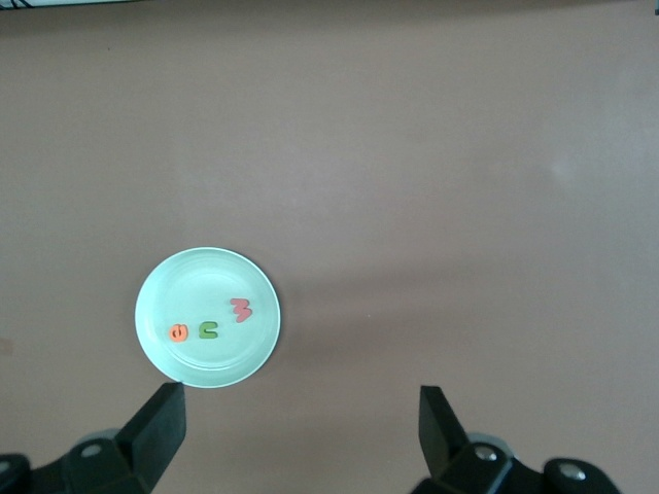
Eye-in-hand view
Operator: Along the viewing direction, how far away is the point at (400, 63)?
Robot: The camera's distance to the point at (400, 63) comes out to 56.6 centimeters.
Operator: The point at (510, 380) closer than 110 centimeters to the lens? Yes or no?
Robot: Yes
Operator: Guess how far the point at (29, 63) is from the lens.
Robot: From the lens, the point at (29, 63) is about 54.0 centimeters away.
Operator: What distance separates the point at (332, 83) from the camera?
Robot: The camera's distance to the point at (332, 83) comes out to 56.3 centimeters.
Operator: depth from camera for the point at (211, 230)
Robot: Along the camera's viewing axis, the point at (211, 230) is 56.8 centimeters out.
